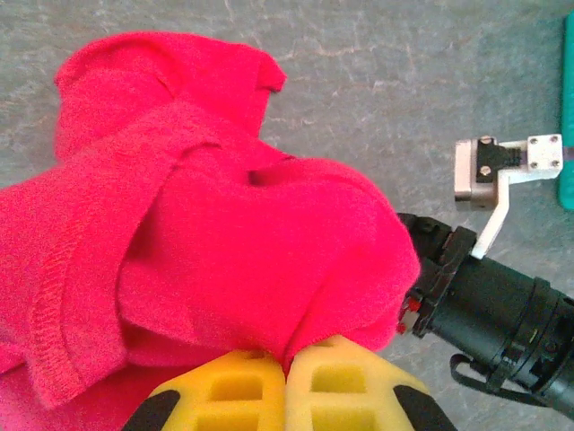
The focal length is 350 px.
(1) Please determine how far apart the spot at (108, 268) and the spot at (488, 124) are. Report lengths in cm. A rough figure will do. Number only.
Solution: 45
(2) From the camera, how far is the spot at (566, 118)? Report lengths in cm. A rough figure will do. Number only.
Solution: 46
(3) Report the depth difference of the spot at (567, 272) with respect to the spot at (216, 108). Report lengths in cm. A rough figure will do. Number only.
Solution: 20
